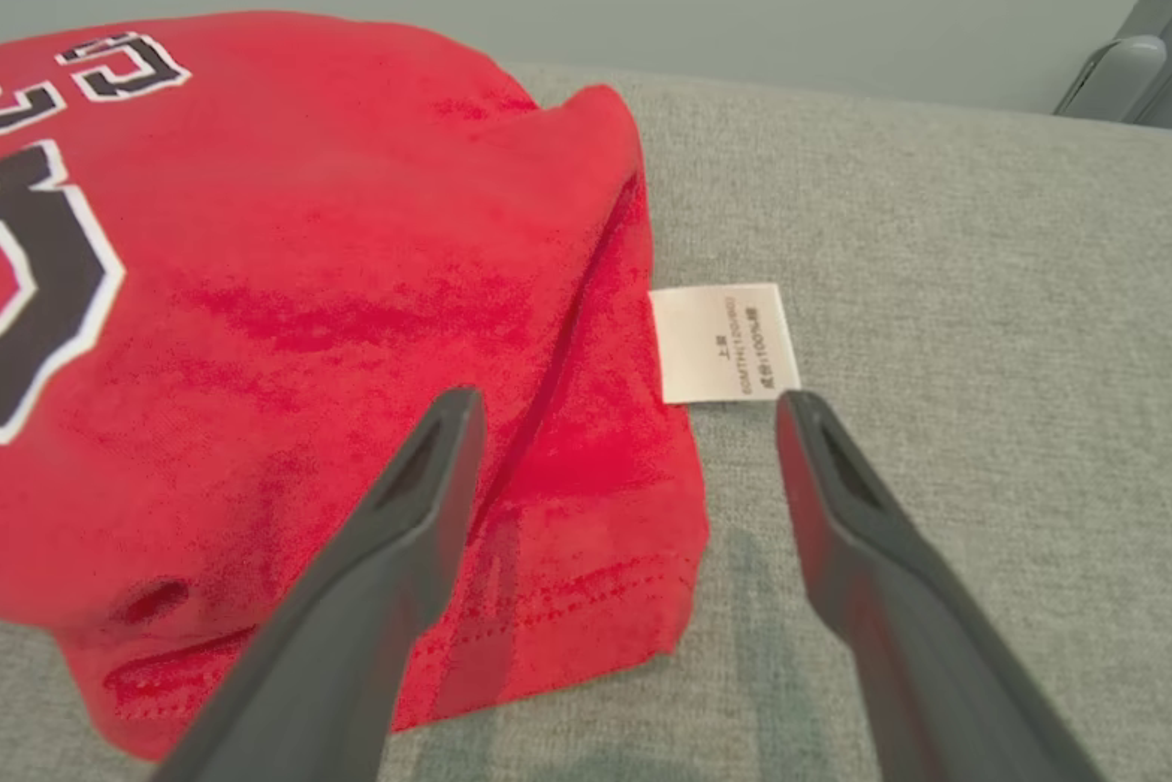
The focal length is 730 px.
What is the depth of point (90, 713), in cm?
12.0
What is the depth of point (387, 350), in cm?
13.5
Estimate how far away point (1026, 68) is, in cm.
48.4
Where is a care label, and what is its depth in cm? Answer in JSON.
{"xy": [722, 319], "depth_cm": 16.1}
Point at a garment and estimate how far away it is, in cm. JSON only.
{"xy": [65, 349], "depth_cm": 11.7}
